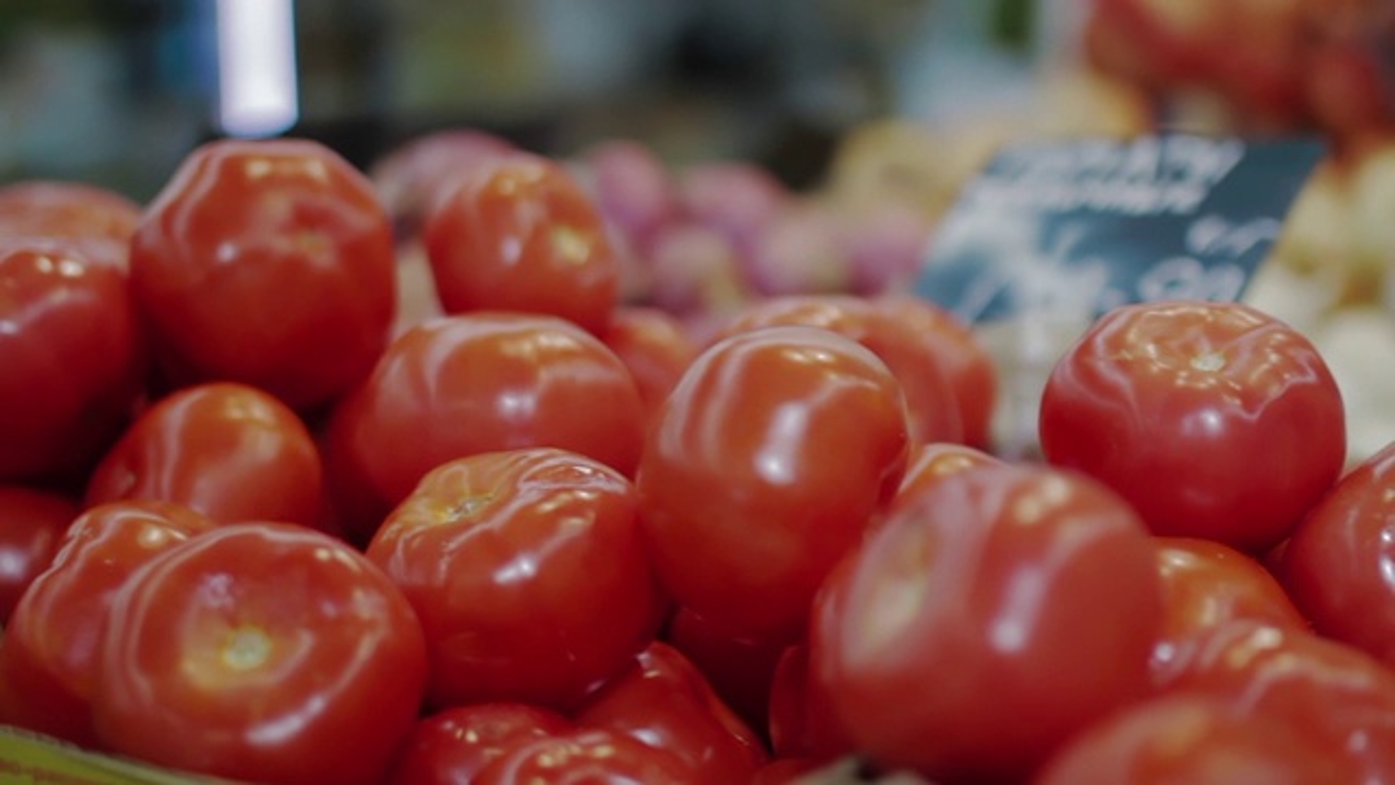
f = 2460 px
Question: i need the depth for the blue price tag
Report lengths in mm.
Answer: Roughly 802 millimeters from the viewpoint.

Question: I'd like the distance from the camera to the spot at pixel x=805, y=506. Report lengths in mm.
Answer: The depth is 503 millimeters.

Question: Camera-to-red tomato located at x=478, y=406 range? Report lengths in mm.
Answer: 596 millimeters, roughly.

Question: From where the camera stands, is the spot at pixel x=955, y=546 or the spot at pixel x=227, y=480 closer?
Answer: Closer: the spot at pixel x=955, y=546

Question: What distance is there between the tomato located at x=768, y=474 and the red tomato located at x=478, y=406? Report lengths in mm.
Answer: approx 116 millimeters

